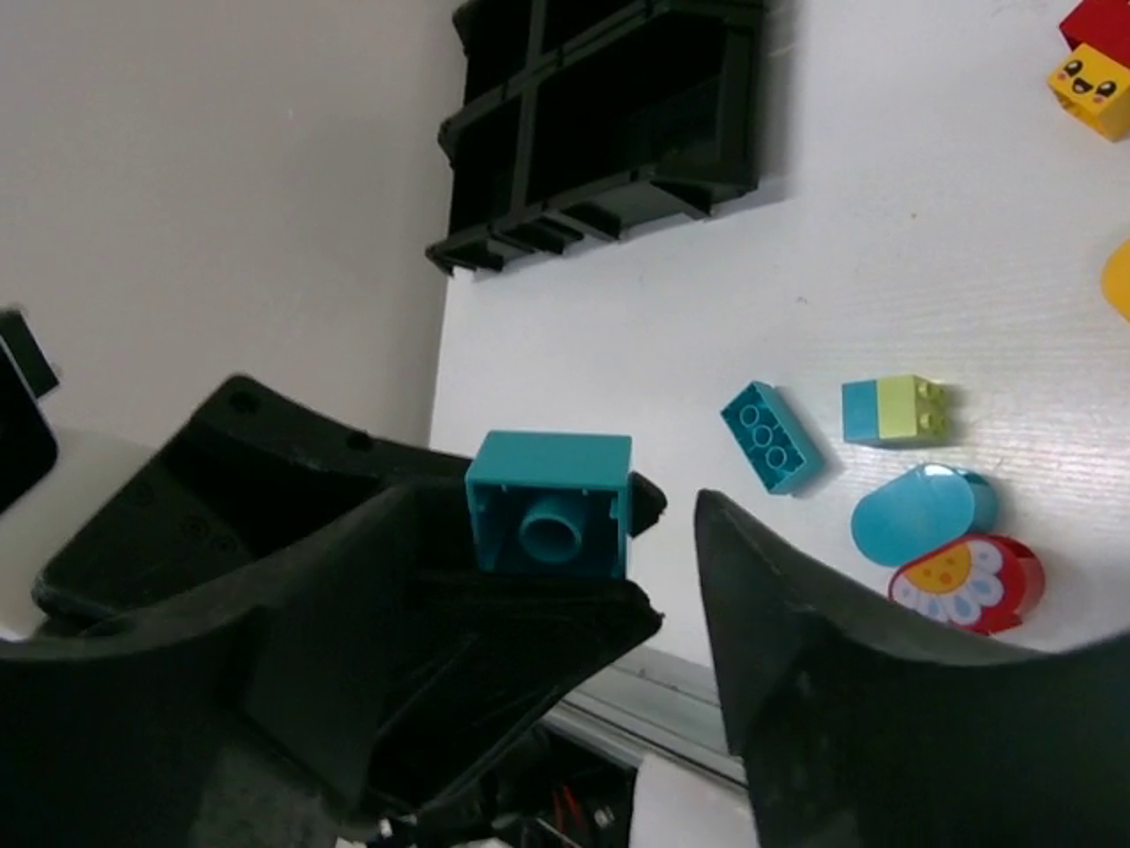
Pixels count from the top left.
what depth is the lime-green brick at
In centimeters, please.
~34.2 cm
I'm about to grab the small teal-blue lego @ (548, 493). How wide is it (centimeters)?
~3.3 cm
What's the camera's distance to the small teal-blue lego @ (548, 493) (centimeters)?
~14.3 cm
